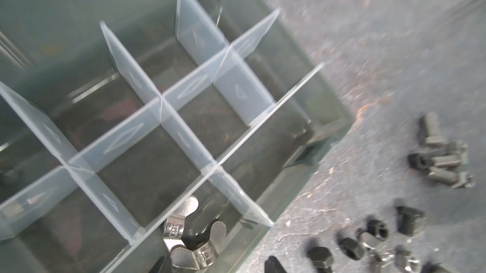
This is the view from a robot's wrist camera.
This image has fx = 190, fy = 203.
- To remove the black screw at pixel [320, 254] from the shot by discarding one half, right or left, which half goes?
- Right.
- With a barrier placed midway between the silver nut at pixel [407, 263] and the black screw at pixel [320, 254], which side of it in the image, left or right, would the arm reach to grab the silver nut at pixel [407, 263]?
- Right.
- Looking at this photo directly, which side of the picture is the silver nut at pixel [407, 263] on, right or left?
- Right.
